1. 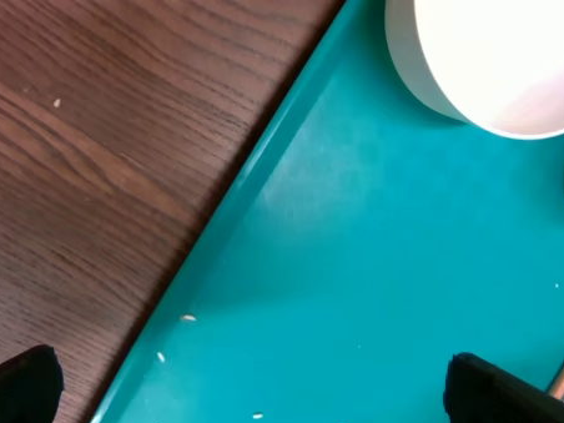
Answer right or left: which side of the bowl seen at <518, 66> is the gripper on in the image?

left

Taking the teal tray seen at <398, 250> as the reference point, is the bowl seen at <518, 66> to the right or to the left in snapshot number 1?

right

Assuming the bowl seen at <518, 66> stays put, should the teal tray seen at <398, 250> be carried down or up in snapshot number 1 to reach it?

up

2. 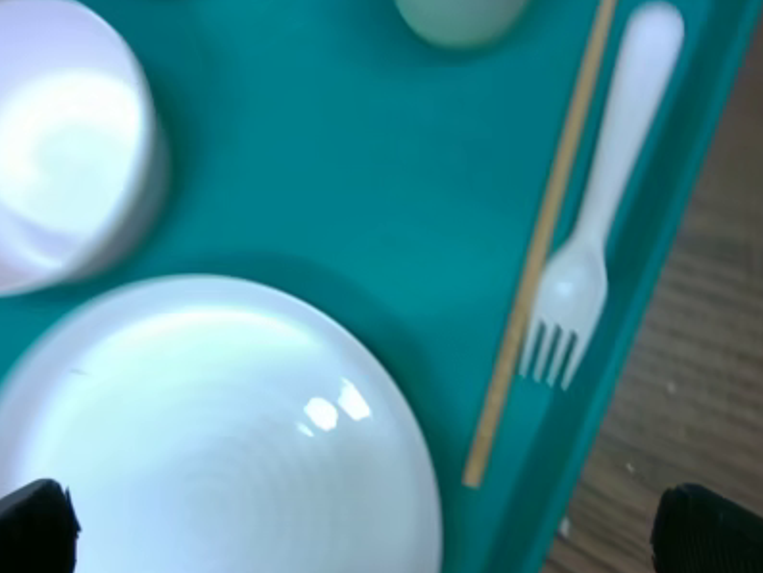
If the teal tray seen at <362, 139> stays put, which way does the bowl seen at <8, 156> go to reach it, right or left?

right

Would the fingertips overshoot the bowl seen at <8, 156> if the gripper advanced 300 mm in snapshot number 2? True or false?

true

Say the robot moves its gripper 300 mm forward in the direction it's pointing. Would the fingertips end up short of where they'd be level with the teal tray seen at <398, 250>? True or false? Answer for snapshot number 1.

false

